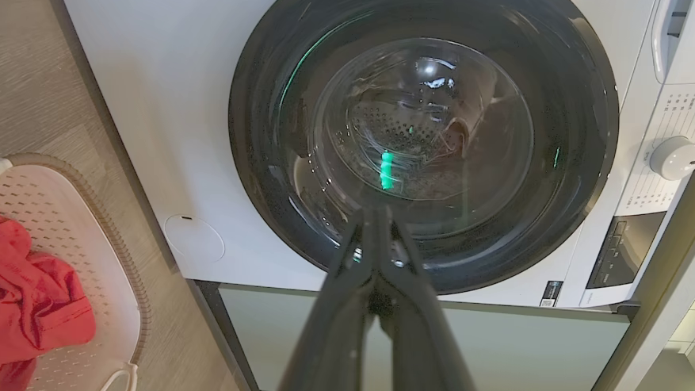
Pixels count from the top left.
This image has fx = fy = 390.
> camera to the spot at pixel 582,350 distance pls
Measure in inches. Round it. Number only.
28
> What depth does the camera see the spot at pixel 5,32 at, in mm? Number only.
463
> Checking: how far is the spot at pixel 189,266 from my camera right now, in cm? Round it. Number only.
77
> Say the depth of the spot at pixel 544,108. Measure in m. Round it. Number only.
0.42
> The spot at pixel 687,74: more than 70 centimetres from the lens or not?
no
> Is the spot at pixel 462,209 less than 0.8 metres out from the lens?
yes
